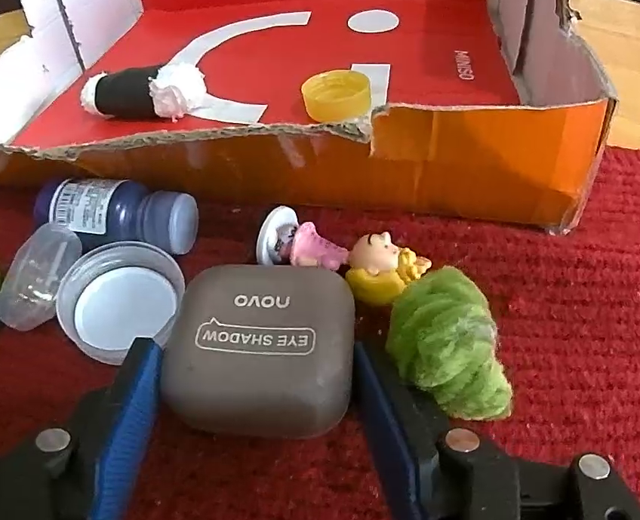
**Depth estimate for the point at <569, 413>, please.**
11.3 cm

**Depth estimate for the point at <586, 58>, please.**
13.0 cm

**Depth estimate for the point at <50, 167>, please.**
15.1 cm

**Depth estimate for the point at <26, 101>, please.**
21.5 cm

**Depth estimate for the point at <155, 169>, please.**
14.0 cm

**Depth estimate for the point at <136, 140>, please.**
12.4 cm

